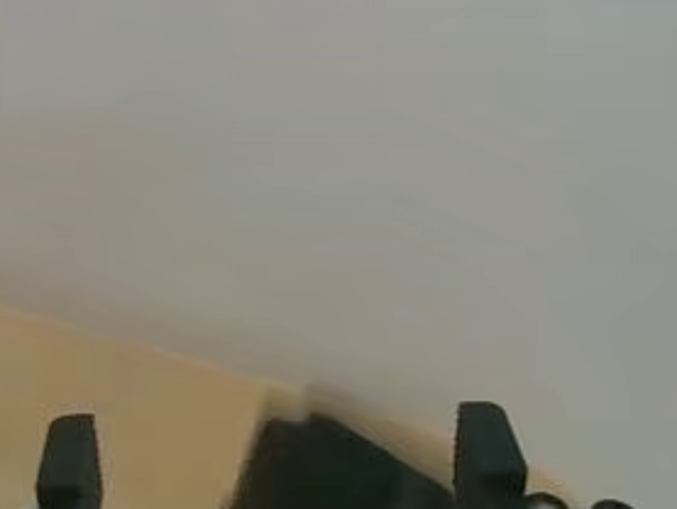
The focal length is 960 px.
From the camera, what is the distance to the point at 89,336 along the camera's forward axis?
351 millimetres

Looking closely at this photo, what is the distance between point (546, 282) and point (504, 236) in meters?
0.026

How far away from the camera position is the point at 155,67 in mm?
352

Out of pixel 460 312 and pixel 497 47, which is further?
pixel 460 312

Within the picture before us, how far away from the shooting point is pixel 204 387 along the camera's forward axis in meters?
0.365

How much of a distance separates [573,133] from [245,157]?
0.396 ft

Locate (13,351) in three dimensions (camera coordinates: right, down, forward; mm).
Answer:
(-122, 36, 351)

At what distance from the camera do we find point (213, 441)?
14.59 inches

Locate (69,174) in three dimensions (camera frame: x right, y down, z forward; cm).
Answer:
(-10.7, -3.2, 37.4)

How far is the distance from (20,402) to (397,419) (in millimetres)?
158

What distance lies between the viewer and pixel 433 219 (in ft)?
1.230

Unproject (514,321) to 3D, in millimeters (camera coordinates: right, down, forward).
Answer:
(69, 27, 394)

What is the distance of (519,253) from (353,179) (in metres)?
0.070

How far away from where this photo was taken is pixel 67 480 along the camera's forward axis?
0.500ft

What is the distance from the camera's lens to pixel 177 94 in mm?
356

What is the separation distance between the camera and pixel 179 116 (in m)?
0.361

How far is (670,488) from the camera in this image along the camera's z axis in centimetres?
42.6

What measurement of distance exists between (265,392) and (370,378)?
5.7cm

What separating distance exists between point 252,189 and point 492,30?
4.21 inches
